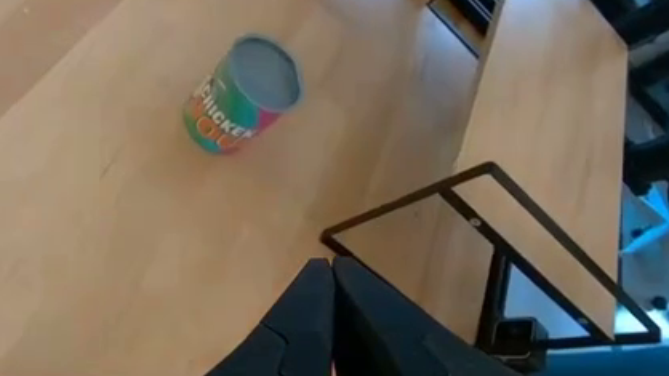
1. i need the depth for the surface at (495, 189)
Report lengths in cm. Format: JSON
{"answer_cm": 39.0}
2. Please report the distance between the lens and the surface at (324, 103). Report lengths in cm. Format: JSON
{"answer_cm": 52.9}
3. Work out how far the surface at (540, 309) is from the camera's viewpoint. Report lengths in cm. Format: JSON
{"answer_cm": 63.0}
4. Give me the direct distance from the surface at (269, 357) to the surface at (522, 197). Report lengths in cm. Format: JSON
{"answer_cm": 31.7}
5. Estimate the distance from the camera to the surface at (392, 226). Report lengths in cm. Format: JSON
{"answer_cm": 53.4}
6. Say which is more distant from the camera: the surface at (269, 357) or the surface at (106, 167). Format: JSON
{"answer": "surface at (106, 167)"}
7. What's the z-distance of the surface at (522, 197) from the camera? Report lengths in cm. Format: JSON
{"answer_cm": 35.2}
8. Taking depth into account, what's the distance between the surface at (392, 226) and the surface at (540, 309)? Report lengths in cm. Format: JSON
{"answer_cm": 22.9}
